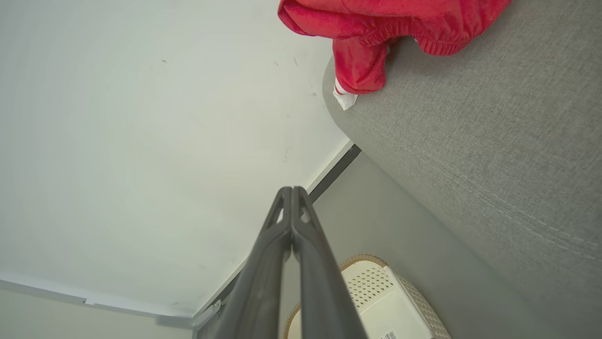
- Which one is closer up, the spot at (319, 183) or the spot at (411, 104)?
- the spot at (411, 104)
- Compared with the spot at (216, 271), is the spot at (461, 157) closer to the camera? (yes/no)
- yes
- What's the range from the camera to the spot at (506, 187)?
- 156 millimeters
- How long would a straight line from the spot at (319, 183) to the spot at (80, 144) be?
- 671 millimeters
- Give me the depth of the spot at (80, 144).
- 561 millimeters
